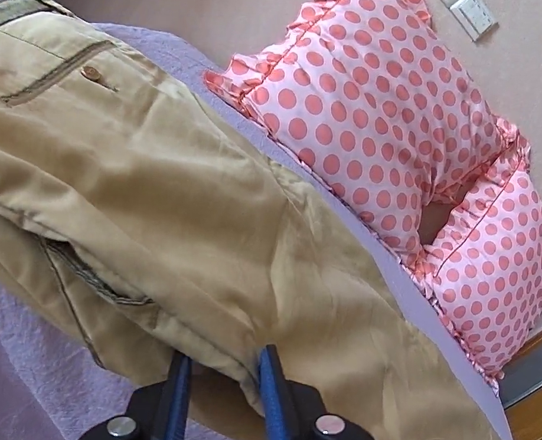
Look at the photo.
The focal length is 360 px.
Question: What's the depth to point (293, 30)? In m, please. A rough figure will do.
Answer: 0.55 metres

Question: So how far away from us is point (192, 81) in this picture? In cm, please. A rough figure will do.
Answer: 41 centimetres

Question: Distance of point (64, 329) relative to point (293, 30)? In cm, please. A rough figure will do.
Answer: 58 centimetres

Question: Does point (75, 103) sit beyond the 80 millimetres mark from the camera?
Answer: yes

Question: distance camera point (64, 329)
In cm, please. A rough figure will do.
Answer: 10 centimetres

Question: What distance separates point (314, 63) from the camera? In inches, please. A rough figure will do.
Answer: 20 inches

